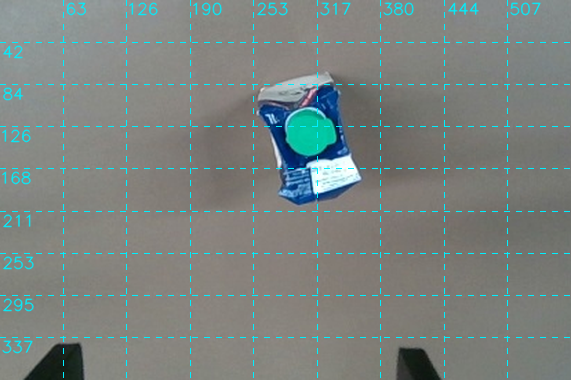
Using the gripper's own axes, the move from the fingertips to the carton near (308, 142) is 32 millimetres right, 52 millimetres up and 219 millimetres forward.
